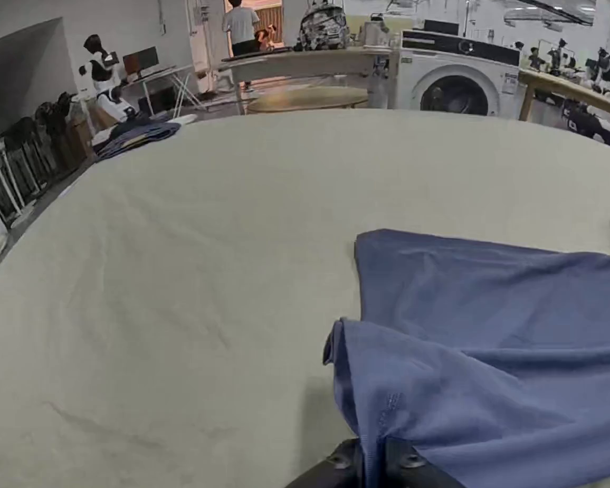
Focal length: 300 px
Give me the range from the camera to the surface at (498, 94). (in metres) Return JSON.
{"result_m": 1.195}
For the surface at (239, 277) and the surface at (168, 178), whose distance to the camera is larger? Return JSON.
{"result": "surface at (168, 178)"}
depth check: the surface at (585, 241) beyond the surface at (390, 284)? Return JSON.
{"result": true}
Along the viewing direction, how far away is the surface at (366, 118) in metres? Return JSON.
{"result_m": 0.821}
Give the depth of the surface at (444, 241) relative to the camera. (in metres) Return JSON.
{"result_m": 0.311}
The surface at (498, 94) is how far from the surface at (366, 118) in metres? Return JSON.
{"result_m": 0.937}
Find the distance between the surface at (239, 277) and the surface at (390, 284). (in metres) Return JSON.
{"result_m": 0.170}
